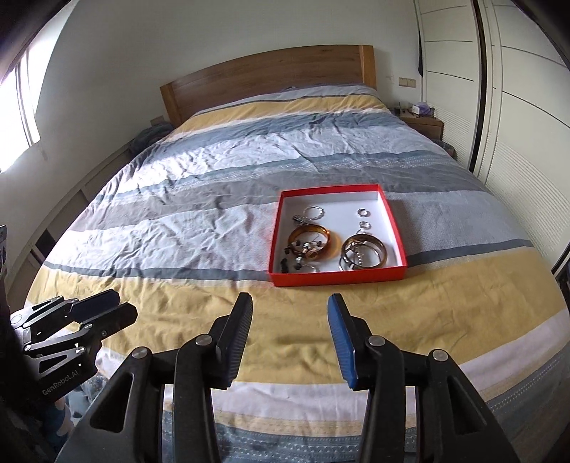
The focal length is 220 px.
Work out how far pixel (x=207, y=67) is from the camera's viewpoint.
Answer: 130.9cm
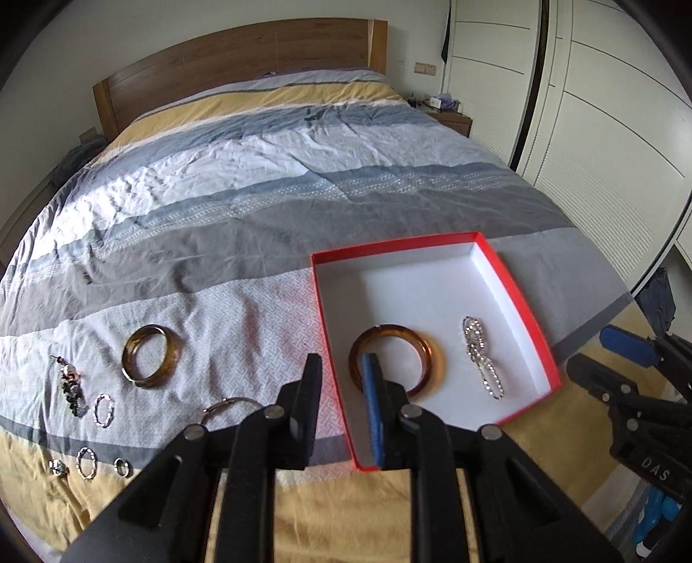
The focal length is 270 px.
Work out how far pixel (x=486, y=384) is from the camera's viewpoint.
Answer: 21.8cm
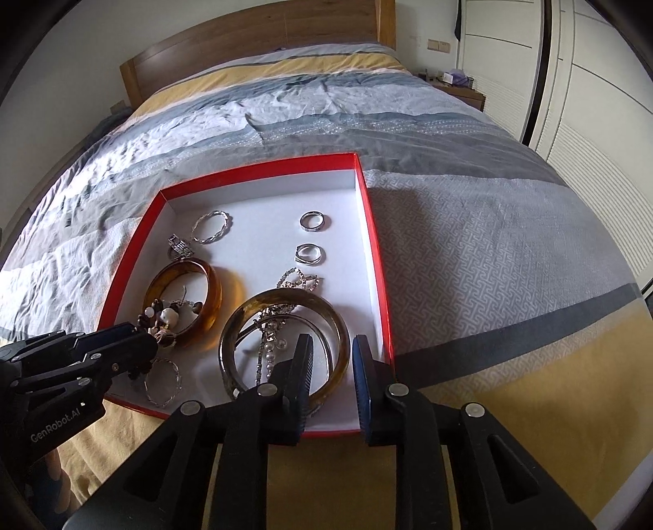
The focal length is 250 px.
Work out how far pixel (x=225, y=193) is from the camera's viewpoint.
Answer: 22.2cm
